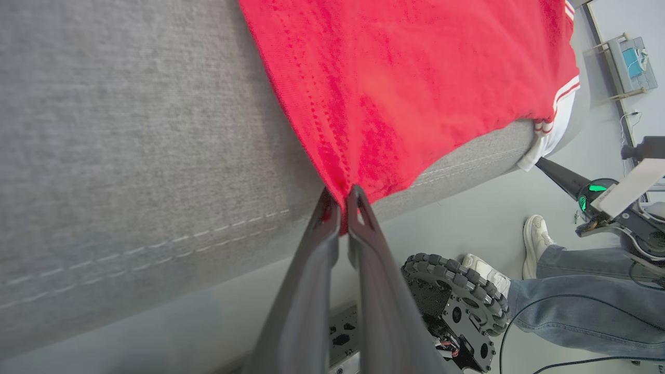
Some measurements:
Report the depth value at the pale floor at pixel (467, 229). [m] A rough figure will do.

Roughly 0.69 m.

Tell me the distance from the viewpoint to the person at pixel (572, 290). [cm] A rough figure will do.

Roughly 54 cm.

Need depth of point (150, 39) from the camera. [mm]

Roughly 66 mm.

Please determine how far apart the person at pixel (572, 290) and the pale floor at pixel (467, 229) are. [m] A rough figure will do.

Roughly 0.25 m.

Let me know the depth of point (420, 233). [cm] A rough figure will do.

Roughly 62 cm.

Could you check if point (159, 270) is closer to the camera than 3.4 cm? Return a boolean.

False

